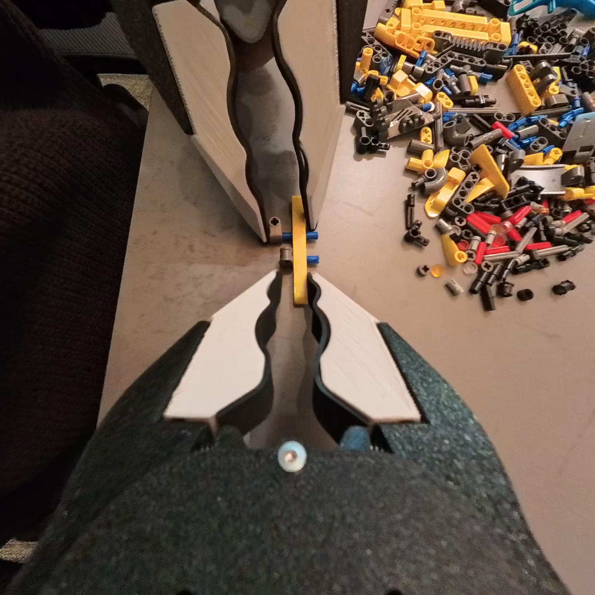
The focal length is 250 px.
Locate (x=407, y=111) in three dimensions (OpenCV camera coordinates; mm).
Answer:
(79, -133, 178)

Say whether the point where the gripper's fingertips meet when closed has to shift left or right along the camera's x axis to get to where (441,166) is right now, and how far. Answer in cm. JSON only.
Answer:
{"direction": "right", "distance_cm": 9.9}

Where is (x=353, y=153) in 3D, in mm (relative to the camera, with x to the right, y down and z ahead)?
(40, -103, 179)

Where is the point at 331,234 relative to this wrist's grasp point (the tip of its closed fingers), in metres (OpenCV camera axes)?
(0.022, -0.027, 0.012)

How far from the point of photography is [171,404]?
0.216ft

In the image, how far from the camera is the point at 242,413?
0.219 ft

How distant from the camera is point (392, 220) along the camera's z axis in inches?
6.65

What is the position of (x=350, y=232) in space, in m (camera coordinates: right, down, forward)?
(0.035, -0.043, 0.166)

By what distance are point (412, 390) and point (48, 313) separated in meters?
0.186

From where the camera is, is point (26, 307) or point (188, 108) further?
point (26, 307)

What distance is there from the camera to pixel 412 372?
0.075 m

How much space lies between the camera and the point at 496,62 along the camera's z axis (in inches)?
7.69

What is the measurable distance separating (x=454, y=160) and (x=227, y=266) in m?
0.174

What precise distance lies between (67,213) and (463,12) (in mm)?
334

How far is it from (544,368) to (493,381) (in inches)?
1.33

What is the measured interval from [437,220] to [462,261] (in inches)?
1.35

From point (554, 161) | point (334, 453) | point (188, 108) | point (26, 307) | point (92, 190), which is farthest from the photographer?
point (554, 161)

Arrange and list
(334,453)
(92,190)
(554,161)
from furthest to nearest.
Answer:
1. (554,161)
2. (92,190)
3. (334,453)

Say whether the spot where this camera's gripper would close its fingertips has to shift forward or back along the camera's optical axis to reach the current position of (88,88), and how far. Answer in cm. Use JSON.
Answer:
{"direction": "forward", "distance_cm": 3.0}

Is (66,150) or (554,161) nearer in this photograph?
(66,150)

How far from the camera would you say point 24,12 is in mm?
200

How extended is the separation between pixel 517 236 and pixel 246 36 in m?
0.196

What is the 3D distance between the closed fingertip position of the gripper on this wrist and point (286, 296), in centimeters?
1.5

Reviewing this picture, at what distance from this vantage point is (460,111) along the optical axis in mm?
186

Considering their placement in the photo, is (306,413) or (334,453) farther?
(306,413)

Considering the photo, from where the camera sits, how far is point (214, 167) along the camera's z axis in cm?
12.7

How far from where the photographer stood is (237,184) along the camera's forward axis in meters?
0.130
